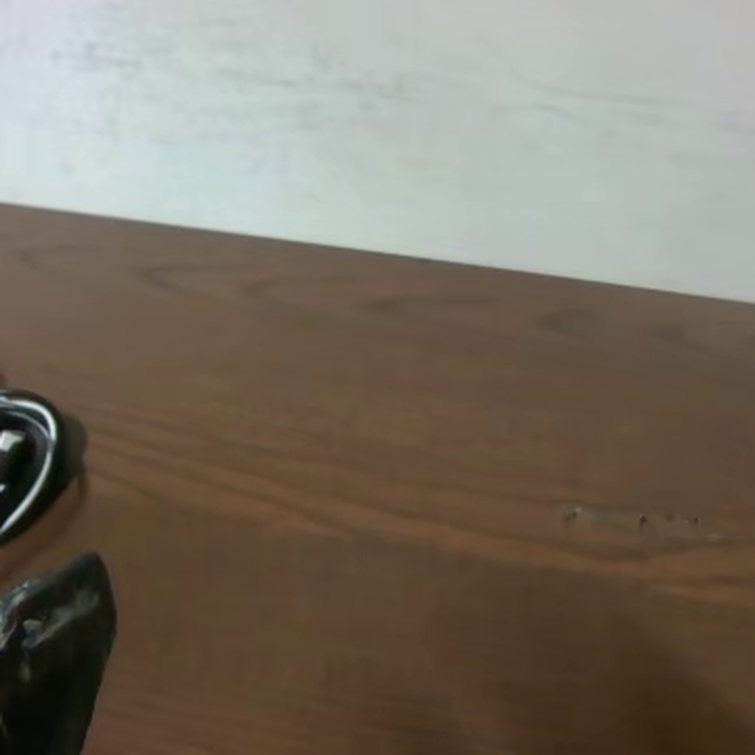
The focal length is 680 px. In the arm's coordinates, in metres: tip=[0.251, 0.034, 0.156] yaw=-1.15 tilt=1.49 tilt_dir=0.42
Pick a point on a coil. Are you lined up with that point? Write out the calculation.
Coil: at (26, 487)
Spot straight below the gripper: below the picture
Error right in the picture ~ -0.189 m
Error up in the picture ~ 0.182 m
Picture right, in the arm's axes = (cos(yaw), sin(yaw)) = (cos(-1.15), sin(-1.15)) = (0.408, -0.913)
Picture up, in the arm's axes = (-sin(yaw), cos(yaw)) = (0.913, 0.408)
Move = error right * picture right + error up * picture up = -0.189 * (0.408, -0.913) + 0.182 * (0.913, 0.408) = (0.089, 0.247) m
Goal = tip + move = (0.251, 0.034) + (0.089, 0.247) = (0.340, 0.281) m
Distance to move = sqrt(0.089**2 + 0.247**2) = 0.263 m
Lined up (within 0.02 m)? 0.263 >= 0.02, so no
